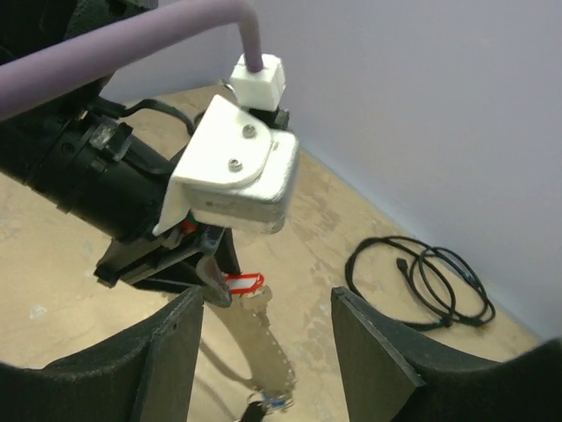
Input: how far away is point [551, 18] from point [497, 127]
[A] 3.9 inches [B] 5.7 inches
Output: B
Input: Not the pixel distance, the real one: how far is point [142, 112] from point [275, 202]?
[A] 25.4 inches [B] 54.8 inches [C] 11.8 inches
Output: A
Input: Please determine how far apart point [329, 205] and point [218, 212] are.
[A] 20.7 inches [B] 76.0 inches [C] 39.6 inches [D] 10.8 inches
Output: A
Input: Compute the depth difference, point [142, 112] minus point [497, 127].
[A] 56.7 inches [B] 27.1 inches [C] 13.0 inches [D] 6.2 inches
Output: D
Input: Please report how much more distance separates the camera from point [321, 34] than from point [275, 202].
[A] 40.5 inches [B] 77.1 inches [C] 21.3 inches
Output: C
